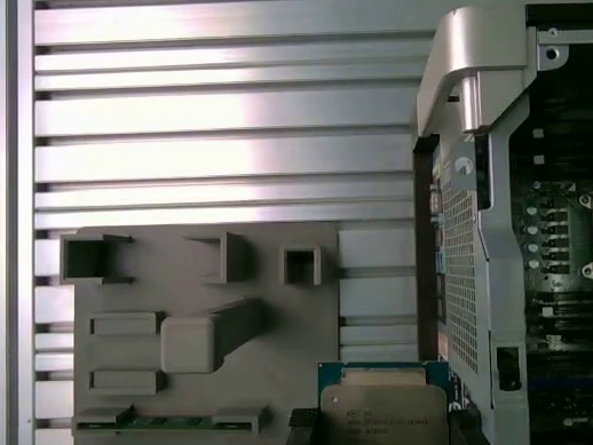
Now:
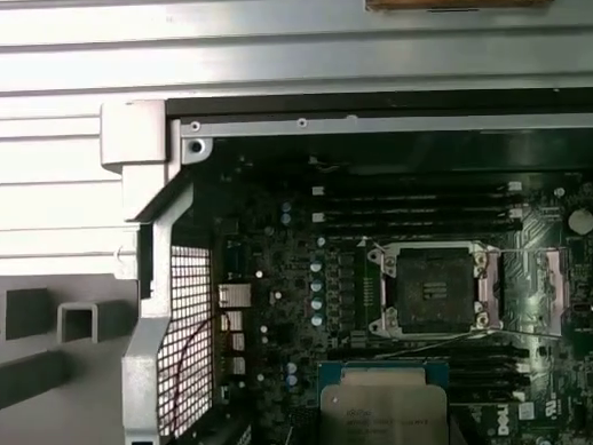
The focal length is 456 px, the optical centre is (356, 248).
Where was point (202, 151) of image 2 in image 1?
[556, 58]
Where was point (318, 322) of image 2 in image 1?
[536, 264]
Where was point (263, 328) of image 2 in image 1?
hidden
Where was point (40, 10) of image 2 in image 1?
out of view
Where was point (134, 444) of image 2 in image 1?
[499, 349]
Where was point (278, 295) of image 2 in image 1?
hidden
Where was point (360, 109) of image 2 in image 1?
out of view
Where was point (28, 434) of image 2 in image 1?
[227, 383]
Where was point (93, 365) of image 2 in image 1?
[293, 313]
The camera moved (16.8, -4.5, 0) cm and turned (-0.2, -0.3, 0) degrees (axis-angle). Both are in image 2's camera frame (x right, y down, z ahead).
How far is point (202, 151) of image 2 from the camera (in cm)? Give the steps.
In image 1: (556, 58)
Lens distortion: small
With the camera's turn undone = (556, 58) rotated by (0.2, 0.3, 0) degrees = (559, 56)
Parallax in x = 559 - 202 = 357 px
Pixels from centre = 559 - 356 = 203 px
Depth = (focal length * move right - pixels from centre * move ahead) / parallax = (456 * 16.8 - 203 * 0) / 357 = (7660.8 - 0) / 357 = 7660.8 / 357 = 21.5 cm
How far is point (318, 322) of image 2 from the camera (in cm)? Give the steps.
In image 1: (536, 264)
Lens distortion: small
With the camera's turn undone = (536, 264) rotated by (0.2, 0.3, 0) degrees = (539, 262)
Parallax in x = 539 - 318 = 221 px
Pixels from centre = 539 - 356 = 183 px
Depth = (focal length * move right - pixels from centre * move ahead) / parallax = (456 * 16.8 - 183 * 0) / 221 = (7660.8 - 0) / 221 = 7660.8 / 221 = 34.7 cm
